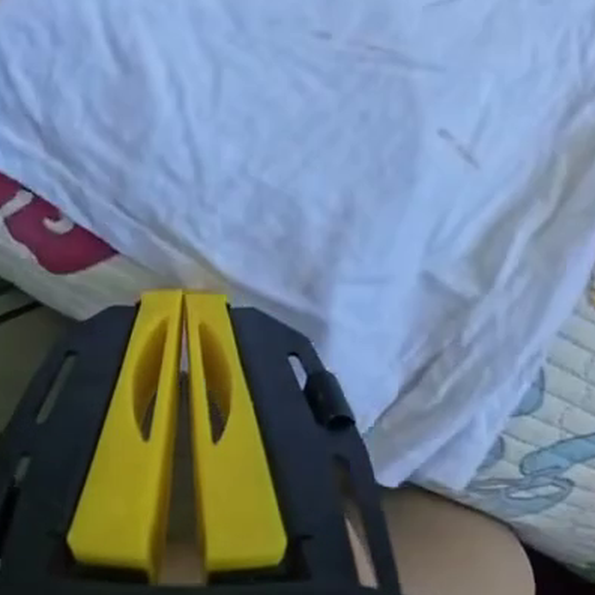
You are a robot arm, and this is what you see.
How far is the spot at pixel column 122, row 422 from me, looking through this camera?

roughly 73 mm

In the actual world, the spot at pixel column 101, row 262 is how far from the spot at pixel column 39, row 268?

roughly 33 mm

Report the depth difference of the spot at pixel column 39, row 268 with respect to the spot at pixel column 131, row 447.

roughly 88 mm

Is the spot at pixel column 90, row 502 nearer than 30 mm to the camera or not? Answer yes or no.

no

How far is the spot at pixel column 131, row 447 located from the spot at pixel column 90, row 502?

roughly 13 mm

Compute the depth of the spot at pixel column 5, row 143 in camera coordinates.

roughly 137 mm

